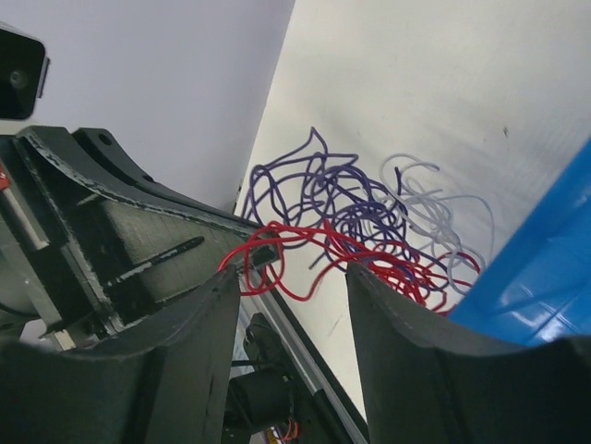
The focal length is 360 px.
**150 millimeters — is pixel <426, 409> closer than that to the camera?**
yes

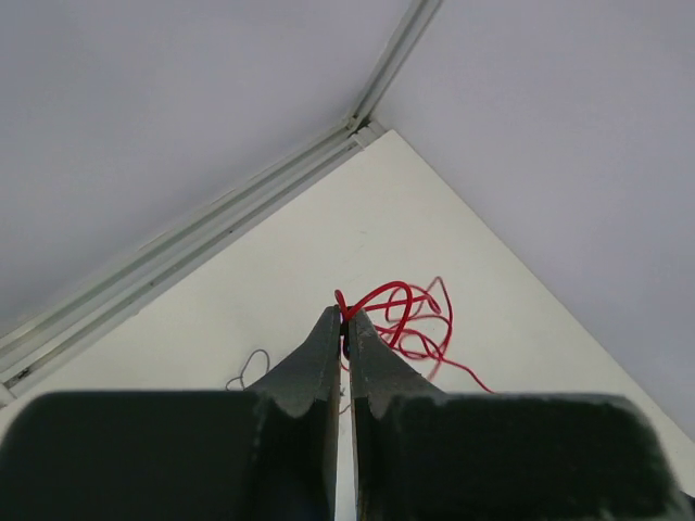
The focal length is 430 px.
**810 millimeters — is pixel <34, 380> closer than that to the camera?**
yes

